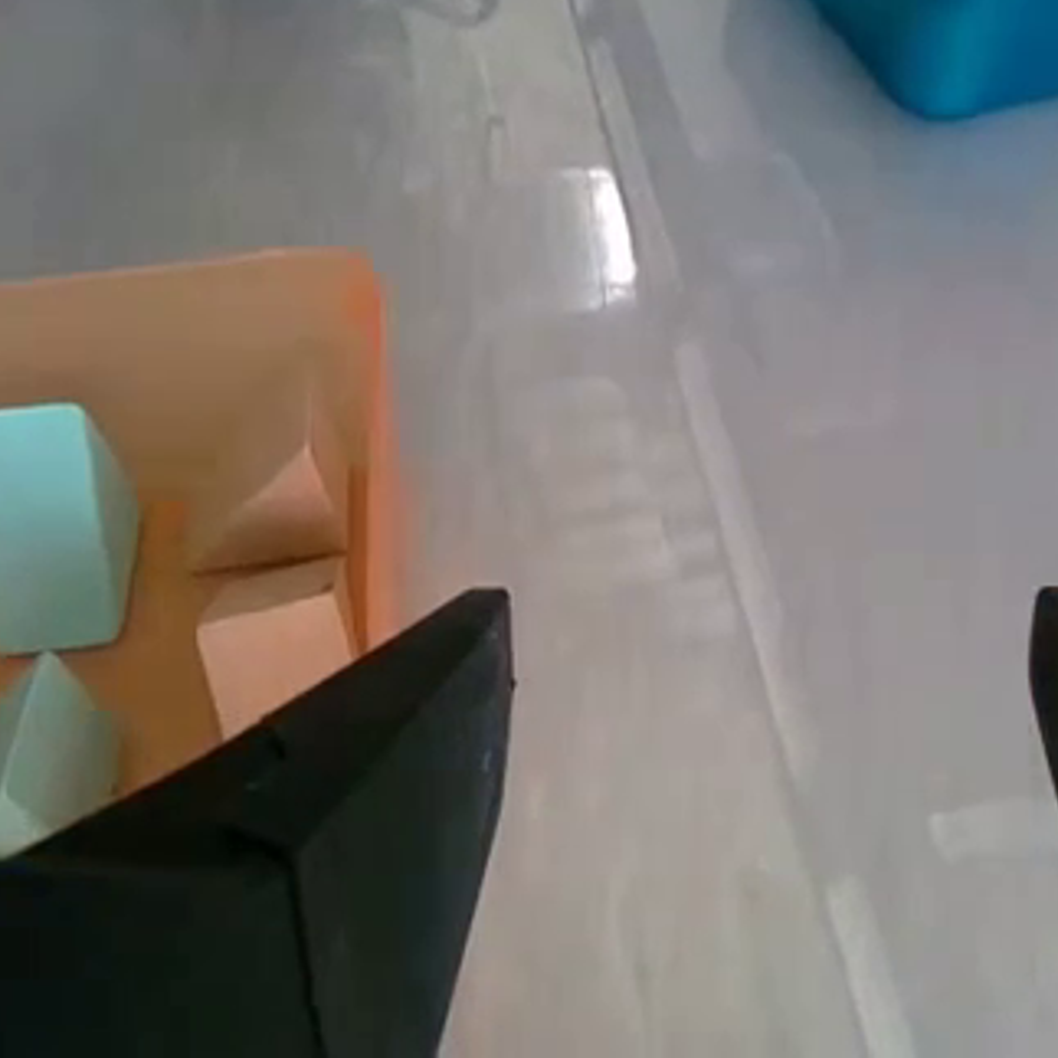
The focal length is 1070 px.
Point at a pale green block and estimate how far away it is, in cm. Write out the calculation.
Location: (47, 489)
Edges: (33, 407), (79, 645)
Size in pixels = sqrt((79 - 33)^2 + (645 - 407)^2) = 242 px
Physical size ≈ 5.7 cm
Depth = focal length * physical size / size in pixels = 1070 * 5.7 / 242 = 25.2 cm
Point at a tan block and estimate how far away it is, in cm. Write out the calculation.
Location: (273, 633)
Edges: (206, 665), (349, 629)
Size in pixels = sqrt((349 - 206)^2 + (665 - 629)^2) = 147 px
Physical size ≈ 3.0 cm
Depth = focal length * physical size / size in pixels = 1070 * 3.0 / 147 = 21.8 cm
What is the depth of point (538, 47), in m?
0.415
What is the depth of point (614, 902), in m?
0.220
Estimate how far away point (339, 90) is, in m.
0.398
